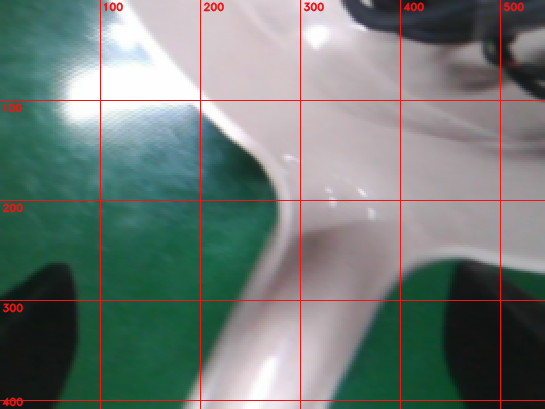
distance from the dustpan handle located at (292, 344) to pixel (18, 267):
4in
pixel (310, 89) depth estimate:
7in
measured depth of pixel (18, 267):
8in
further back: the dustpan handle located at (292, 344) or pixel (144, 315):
Pixel (144, 315)
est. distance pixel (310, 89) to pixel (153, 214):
3in
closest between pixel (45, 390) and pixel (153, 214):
Pixel (45, 390)
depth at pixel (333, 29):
6in
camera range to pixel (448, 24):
5in
